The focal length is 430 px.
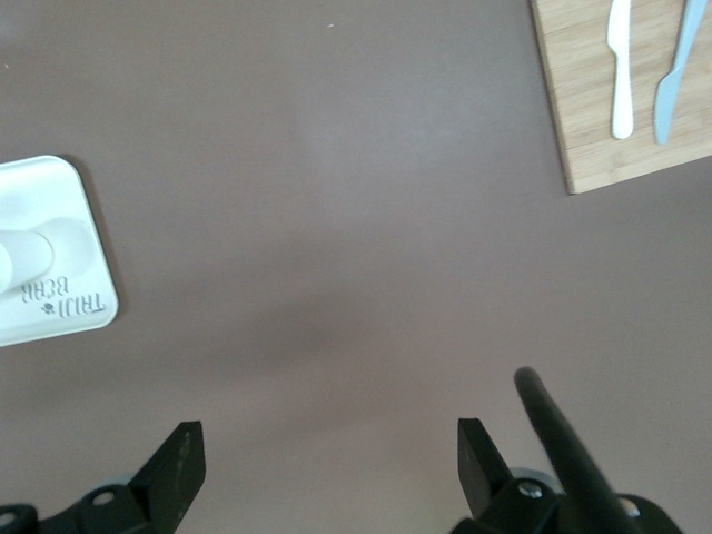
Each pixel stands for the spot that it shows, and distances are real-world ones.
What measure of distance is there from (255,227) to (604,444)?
56.2 centimetres

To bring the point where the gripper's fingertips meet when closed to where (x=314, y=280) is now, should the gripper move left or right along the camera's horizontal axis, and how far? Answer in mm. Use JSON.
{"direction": "left", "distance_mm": 46}

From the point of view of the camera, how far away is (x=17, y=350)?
0.570 m

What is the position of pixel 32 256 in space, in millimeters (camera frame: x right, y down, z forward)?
(-387, -15, 506)

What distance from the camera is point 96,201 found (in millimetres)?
532

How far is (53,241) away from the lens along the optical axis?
54.0 cm

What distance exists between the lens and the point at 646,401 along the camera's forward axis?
58.3 centimetres

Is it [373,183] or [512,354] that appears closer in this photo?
[373,183]

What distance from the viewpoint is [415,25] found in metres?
0.493

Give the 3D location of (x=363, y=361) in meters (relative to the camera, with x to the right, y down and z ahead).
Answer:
(0.006, 0.122, 0.572)

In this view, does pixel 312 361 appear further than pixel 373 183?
Yes

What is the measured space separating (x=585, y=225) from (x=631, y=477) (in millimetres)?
374

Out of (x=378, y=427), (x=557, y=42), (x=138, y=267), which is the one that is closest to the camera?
(x=557, y=42)

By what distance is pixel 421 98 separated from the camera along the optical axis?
0.508m

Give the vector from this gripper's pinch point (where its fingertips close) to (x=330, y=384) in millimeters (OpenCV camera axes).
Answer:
(-26, 96, 414)

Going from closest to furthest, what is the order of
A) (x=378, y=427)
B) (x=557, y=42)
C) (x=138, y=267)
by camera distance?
1. (x=557, y=42)
2. (x=138, y=267)
3. (x=378, y=427)

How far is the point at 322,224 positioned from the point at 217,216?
0.429 ft

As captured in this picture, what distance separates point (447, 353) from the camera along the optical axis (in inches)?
22.43

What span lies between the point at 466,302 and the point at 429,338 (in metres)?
0.068

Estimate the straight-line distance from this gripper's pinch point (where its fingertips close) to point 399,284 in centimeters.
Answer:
39.5

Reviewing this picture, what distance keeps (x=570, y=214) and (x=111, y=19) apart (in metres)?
0.592

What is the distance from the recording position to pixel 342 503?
2.012ft

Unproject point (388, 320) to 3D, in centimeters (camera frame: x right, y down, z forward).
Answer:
(3.9, 6.8, 56.1)

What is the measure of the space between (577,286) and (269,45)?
0.482 meters

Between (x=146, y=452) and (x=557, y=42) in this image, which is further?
(x=146, y=452)

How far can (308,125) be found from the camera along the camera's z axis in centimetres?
51.4

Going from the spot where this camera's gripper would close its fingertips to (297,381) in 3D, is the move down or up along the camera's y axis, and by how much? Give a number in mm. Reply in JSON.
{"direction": "down", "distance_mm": 91}
